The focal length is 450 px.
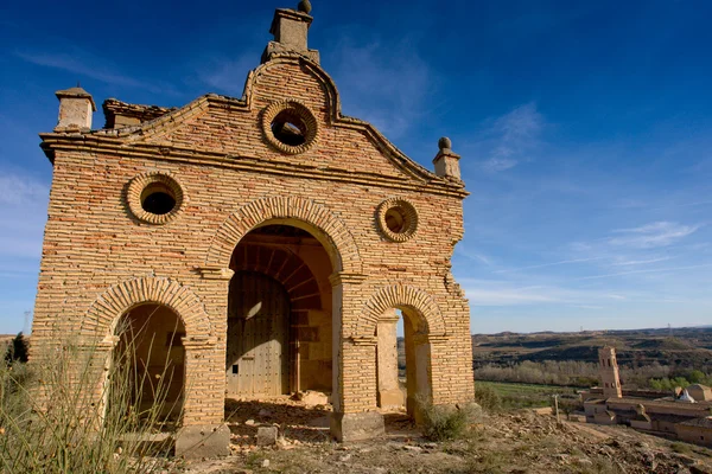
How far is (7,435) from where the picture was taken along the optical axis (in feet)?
10.3

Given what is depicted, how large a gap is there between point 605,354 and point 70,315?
204 feet

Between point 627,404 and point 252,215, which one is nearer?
point 252,215

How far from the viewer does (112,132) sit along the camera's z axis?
8.01 m

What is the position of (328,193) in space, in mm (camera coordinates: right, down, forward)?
(-568, -882, 9211)

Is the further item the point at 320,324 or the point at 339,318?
the point at 320,324

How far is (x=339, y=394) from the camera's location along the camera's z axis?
8477mm

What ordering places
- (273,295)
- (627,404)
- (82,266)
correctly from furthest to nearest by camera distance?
1. (627,404)
2. (273,295)
3. (82,266)

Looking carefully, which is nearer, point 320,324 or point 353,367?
point 353,367

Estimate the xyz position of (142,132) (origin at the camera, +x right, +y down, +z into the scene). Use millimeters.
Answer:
(-3868, -1907, 8211)

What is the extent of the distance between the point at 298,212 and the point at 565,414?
4771 centimetres

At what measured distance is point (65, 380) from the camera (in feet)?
9.25

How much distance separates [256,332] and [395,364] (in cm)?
380

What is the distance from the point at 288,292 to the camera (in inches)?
472

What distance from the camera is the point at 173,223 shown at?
800 cm

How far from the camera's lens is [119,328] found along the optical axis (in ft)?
27.2

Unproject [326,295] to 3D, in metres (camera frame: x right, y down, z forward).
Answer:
(-0.78, 1.57, 12.06)

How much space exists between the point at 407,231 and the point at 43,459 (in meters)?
7.73

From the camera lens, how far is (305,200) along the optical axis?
29.5ft

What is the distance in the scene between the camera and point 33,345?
6902 mm

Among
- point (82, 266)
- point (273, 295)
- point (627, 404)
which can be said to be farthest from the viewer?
point (627, 404)

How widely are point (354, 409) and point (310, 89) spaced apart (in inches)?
259

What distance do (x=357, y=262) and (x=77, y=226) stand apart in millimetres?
4948
